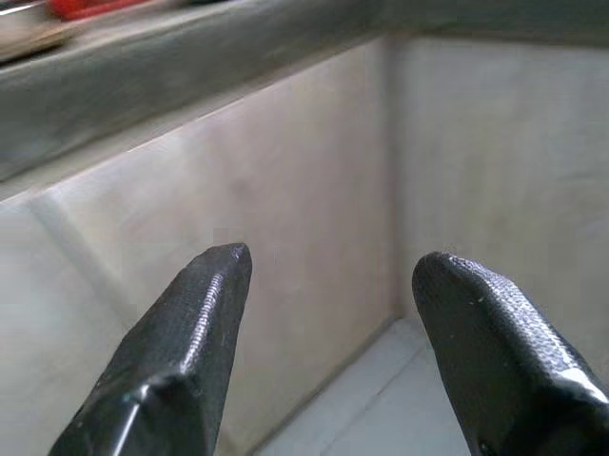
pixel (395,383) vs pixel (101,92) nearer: Pixel (101,92)
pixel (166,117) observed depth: 397 millimeters
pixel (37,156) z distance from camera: 350 millimeters
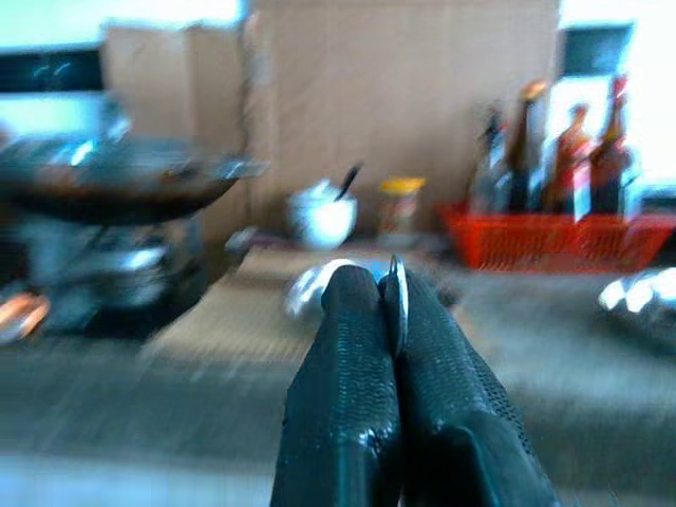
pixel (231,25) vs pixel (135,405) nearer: Pixel (135,405)
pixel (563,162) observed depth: 592 millimeters
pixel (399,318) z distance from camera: 72 millimeters
